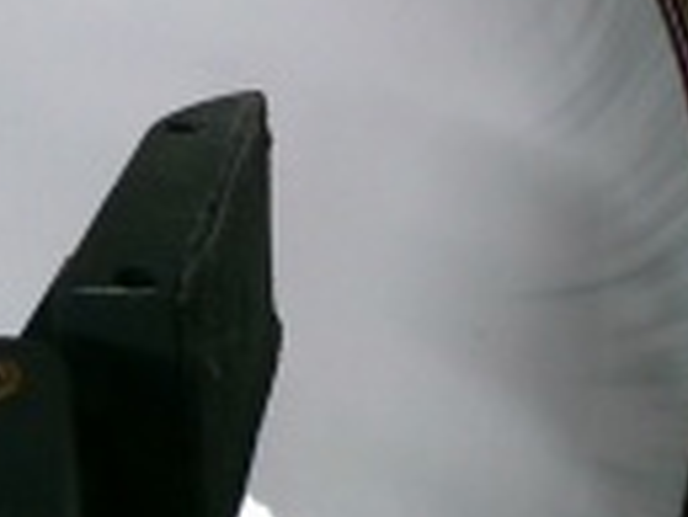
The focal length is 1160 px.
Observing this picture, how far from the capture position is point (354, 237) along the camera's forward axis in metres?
0.164

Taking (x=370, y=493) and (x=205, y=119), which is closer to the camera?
(x=205, y=119)

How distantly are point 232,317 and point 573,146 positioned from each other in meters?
0.066

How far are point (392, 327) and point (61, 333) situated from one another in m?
0.084

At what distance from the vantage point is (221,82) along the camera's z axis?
0.584 ft

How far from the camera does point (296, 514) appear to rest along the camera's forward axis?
0.513 feet

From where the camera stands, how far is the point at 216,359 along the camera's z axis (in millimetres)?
84

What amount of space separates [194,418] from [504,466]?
69 millimetres

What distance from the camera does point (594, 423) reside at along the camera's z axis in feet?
0.421

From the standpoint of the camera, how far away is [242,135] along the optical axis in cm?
10.0

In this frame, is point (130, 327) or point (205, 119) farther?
point (205, 119)

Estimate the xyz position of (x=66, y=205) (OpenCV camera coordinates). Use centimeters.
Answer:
(-4.4, -0.9, 18.6)

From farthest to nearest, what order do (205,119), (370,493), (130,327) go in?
(370,493) → (205,119) → (130,327)

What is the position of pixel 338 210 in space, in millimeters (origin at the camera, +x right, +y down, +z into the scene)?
(-1, -7, 165)

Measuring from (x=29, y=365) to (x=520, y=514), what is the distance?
7.5 centimetres

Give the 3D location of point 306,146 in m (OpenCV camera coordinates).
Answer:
(-0.005, -0.017, 0.170)

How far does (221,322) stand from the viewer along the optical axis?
0.281 ft

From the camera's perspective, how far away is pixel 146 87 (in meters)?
0.183

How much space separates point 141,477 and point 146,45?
0.117 meters

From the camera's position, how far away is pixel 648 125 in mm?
126

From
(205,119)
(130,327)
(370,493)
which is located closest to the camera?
(130,327)
